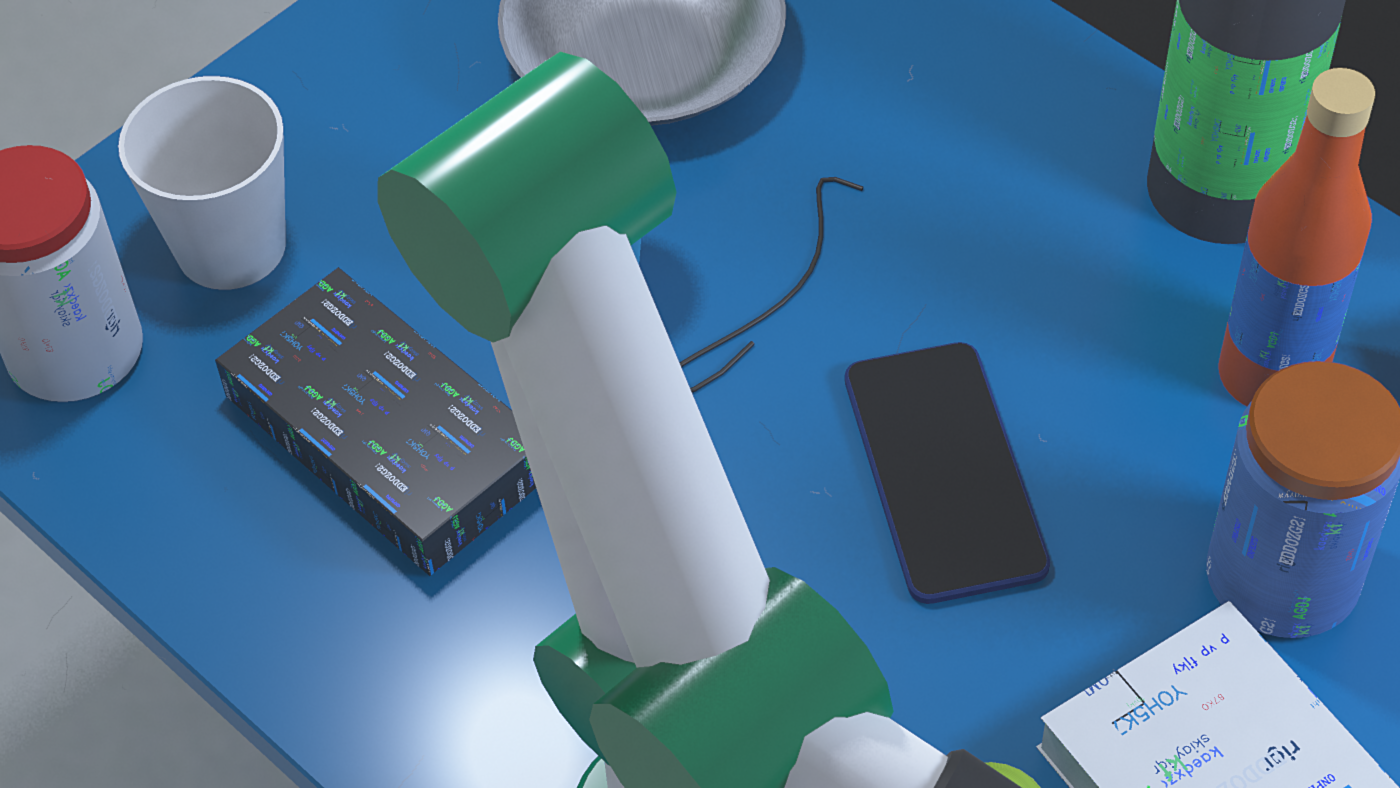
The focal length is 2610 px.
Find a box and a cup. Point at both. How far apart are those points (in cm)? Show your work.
Box: pixel (381, 419), depth ≈ 141.4 cm
Cup: pixel (209, 158), depth ≈ 152.1 cm
Offset across the image ≈ 18.9 cm
Depth offset = 152.1 − 141.4 = 10.7 cm
Total distance = √(offset across the image² + depth offset²) = √(18.9² + 10.7²) = 21.7 cm
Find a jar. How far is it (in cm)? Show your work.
Location: (1305, 498)
Opposite edges: (1226, 480), (1385, 518)
Size in pixels = √((1385 − 1226)² + (518 − 480)²) = 163 px
Actual size ≈ 7.9 cm
Distance = focal length × actual size ÷ size in pixels = 2610 × 7.9 ÷ 163 = 126.5 cm
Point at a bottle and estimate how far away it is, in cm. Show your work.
Location: (1302, 243)
Opposite edges: (1249, 226), (1362, 252)
Size in pixels = √((1362 − 1249)² + (252 − 226)²) = 116 px
Actual size ≈ 5.8 cm
Distance = focal length × actual size ÷ size in pixels = 2610 × 5.8 ÷ 116 = 130.5 cm
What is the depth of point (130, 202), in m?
1.56
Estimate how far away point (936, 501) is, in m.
1.41
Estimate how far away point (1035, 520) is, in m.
1.40
